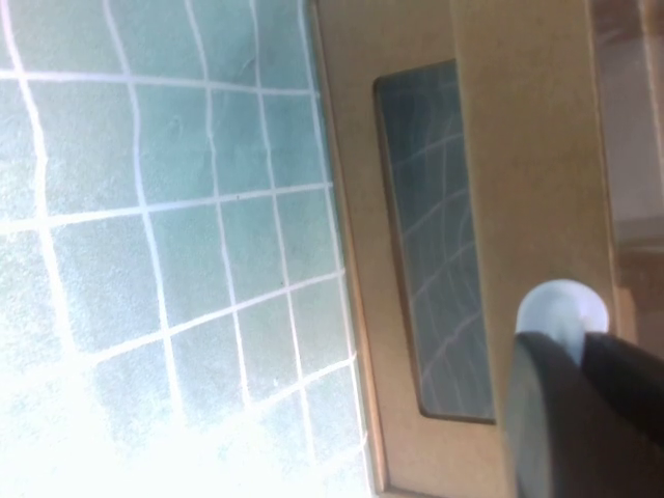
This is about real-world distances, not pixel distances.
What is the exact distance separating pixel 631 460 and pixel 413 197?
25.9 cm

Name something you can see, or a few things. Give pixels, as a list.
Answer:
- small white knob [560,303]
- clear window [431,239]

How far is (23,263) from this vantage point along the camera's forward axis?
0.657ft

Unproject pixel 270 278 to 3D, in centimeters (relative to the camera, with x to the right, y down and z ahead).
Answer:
(-2.5, 1.1, 29.9)

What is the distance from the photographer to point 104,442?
0.721 feet

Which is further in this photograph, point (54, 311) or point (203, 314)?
point (203, 314)

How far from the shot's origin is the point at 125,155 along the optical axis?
0.770ft

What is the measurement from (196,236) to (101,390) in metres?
0.073

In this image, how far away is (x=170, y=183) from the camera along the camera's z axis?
25.2cm

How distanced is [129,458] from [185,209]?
98 mm

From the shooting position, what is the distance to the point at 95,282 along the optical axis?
0.221 m

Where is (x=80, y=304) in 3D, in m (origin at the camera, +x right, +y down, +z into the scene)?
(-0.083, 0.017, 0.216)

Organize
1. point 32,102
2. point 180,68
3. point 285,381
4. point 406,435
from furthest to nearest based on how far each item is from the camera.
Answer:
point 406,435 → point 285,381 → point 180,68 → point 32,102

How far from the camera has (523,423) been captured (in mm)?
110

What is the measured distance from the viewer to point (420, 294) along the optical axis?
32.7 centimetres

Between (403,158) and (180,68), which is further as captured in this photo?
(403,158)

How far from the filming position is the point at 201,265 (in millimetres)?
263

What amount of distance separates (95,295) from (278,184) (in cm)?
11.6
